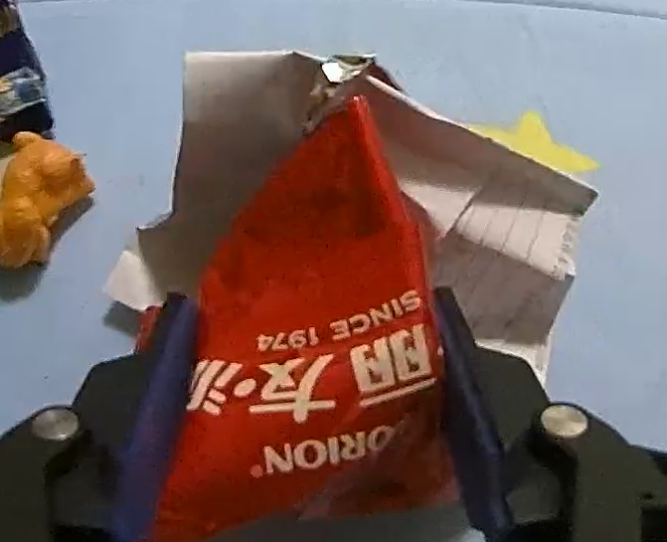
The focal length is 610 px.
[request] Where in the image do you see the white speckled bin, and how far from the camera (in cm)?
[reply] Can't see any white speckled bin
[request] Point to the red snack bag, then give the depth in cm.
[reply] [320, 346], 10.4 cm
